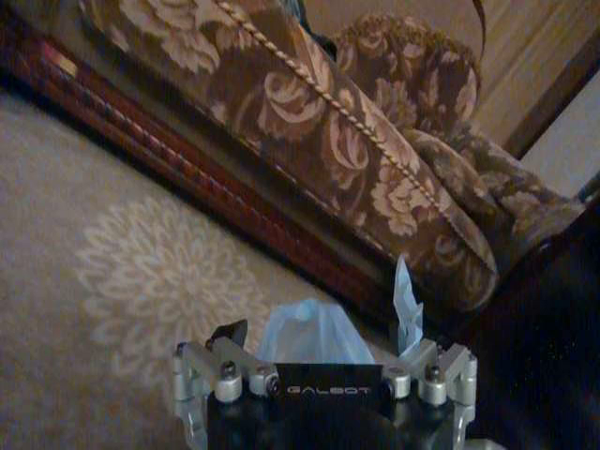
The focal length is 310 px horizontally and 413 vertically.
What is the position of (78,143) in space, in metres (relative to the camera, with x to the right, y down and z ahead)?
(-0.534, -0.151, 0.713)

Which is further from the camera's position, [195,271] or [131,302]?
[195,271]

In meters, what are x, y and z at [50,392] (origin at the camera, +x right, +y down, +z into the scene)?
(-0.358, 0.172, 0.426)

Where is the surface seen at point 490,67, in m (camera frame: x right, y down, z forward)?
(1.449, -0.946, 2.357)

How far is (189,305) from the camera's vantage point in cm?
67.1

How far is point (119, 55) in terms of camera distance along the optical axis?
61.5 cm

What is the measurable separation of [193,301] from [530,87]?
9.668 feet

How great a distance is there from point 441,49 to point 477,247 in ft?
2.566

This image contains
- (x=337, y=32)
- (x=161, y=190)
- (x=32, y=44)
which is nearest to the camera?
(x=32, y=44)

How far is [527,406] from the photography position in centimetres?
54.3

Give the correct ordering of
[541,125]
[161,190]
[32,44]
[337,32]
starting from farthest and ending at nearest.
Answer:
[541,125], [337,32], [161,190], [32,44]

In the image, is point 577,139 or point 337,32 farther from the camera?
point 577,139

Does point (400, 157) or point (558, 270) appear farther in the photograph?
point (400, 157)

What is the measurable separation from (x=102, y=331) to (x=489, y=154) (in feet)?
5.100

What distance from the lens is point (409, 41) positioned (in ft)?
4.360

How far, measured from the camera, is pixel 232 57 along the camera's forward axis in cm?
58.3

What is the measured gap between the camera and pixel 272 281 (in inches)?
36.35

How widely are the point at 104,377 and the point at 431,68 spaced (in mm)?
1472

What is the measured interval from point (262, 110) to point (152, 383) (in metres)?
0.438

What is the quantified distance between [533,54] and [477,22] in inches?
43.05

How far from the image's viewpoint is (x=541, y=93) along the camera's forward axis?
2.522m

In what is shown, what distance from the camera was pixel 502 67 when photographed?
238.2 centimetres

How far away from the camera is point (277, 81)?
0.622 m
